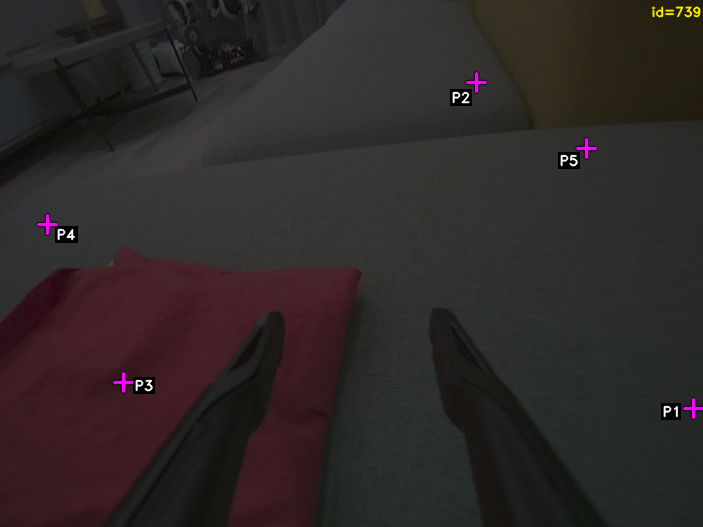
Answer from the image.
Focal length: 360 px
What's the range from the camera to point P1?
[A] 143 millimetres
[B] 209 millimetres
A
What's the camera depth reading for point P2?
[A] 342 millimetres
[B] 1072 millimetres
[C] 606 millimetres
C
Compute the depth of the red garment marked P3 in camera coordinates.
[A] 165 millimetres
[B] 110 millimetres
A
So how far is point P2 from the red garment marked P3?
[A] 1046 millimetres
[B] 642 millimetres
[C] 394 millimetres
B
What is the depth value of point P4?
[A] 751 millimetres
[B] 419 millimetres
B
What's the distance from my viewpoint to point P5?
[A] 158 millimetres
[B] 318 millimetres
B
